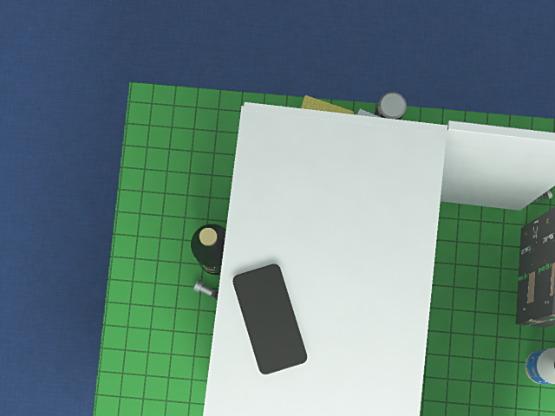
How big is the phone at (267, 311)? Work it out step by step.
Real size ≈ 14.7 cm
Edges: (254, 270), (285, 368)
Apparent size = √((285 - 254)² + (368 - 270)²) = 103 px
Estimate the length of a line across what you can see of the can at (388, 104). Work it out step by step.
Real size ≈ 5.1 cm
Edges: (379, 101), (404, 110)
Apparent size = √((404 - 379)² + (110 - 101)²) = 27 px
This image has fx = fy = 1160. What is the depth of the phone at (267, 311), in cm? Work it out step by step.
Depth = focal length × real size / apparent size = 1160 × 14.7 / 103 = 165.6 cm
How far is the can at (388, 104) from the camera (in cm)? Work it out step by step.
Depth = focal length × real size / apparent size = 1160 × 5.1 / 27 = 219.1 cm
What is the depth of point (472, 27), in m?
3.080
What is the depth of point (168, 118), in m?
2.342
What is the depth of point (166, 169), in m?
2.326
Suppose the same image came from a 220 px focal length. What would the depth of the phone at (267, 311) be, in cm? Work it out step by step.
Depth = focal length × real size / apparent size = 220 × 14.7 / 103 = 31.4 cm
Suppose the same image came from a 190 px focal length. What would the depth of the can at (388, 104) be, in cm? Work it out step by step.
Depth = focal length × real size / apparent size = 190 × 5.1 / 27 = 35.9 cm
